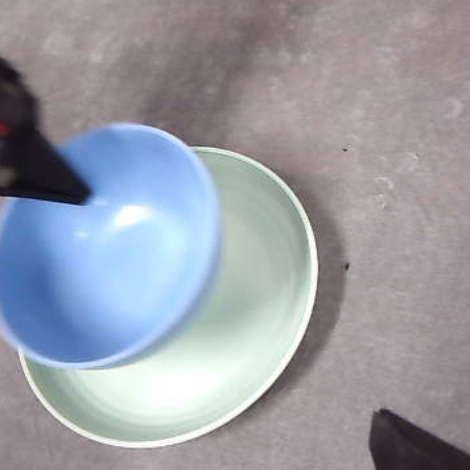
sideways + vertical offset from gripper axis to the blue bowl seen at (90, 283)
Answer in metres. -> left 0.039 metres / down 0.061 metres
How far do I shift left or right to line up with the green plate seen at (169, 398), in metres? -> right 0.010 metres
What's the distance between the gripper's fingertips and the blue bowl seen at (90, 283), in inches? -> around 10.1 inches
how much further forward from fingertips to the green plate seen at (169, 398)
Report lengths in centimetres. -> around 20.2 centimetres
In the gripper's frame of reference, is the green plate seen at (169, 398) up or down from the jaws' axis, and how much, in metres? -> down 0.118 metres
